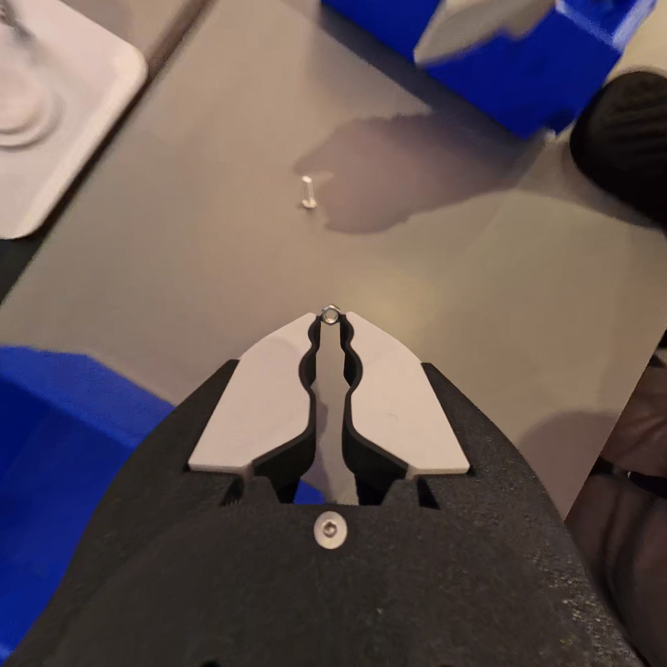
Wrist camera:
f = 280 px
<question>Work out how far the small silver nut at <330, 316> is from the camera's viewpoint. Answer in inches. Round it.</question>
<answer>Maybe 6 in.</answer>
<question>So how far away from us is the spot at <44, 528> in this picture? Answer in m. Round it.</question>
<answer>It's 0.26 m away.</answer>
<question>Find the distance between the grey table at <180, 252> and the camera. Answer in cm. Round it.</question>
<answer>Estimated at 27 cm.</answer>
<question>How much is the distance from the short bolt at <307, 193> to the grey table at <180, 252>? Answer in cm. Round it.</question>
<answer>It comes to 14 cm.</answer>
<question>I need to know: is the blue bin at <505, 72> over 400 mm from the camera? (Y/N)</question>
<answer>N</answer>
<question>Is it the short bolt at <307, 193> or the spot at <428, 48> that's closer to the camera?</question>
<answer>It looks like the spot at <428, 48> is nearer.</answer>
